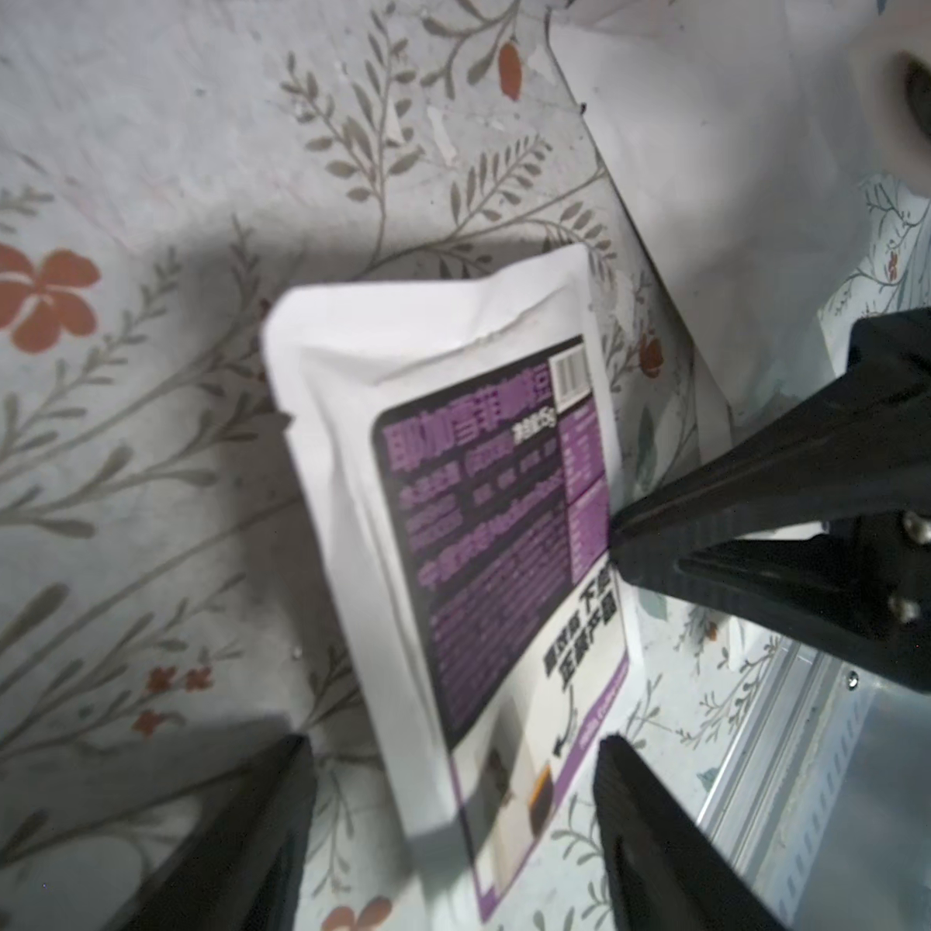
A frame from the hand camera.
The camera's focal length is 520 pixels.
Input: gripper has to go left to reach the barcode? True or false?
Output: False
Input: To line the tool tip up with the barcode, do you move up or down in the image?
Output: Up
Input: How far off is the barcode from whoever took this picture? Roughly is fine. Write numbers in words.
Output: Twelve centimetres
